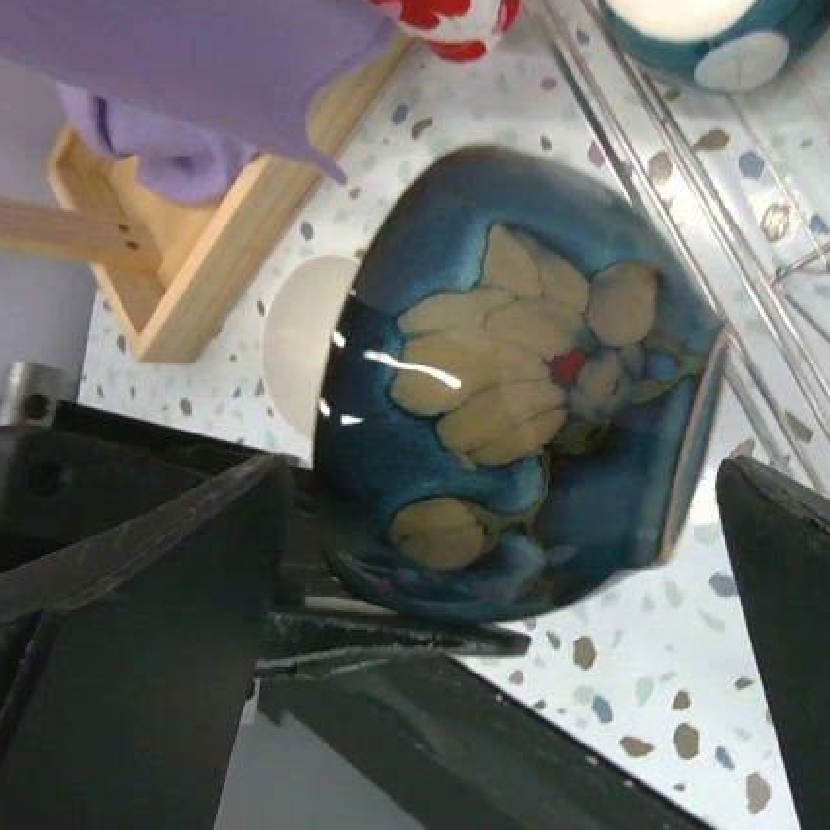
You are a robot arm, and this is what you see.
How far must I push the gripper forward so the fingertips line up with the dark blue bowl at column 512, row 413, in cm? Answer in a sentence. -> Counting only the direction the gripper points, the dark blue bowl at column 512, row 413 is ahead of the jaw tips by 1.0 cm.
